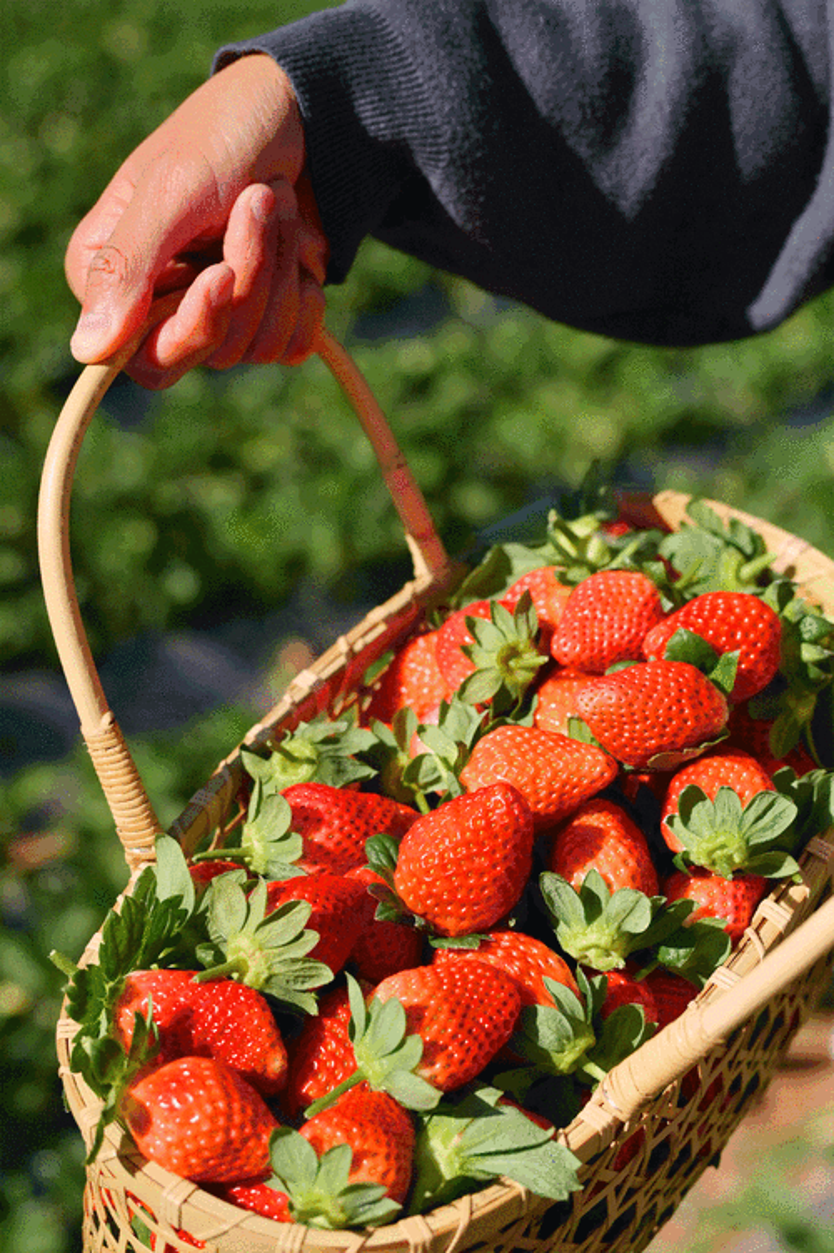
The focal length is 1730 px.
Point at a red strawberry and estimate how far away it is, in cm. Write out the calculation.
Pixel: (207, 1023)
Edge pixels: (124, 988), (286, 1056)
Span in the image = √((286 - 124)² + (1056 - 988)²) = 176 px
True span ≈ 4.6 cm
Depth = focal length × true span / span in the image = 1730 × 4.6 / 176 = 45.2 cm
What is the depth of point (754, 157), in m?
0.609
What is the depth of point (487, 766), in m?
0.512
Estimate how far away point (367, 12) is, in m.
0.573
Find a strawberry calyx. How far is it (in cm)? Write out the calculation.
Pixel: (487, 1152)
Edge pixels: (416, 1148), (577, 1160)
Span in the image = √((577 - 416)² + (1160 - 1148)²) = 161 px
True span ≈ 4.1 cm
Depth = focal length × true span / span in the image = 1730 × 4.1 / 161 = 44.1 cm
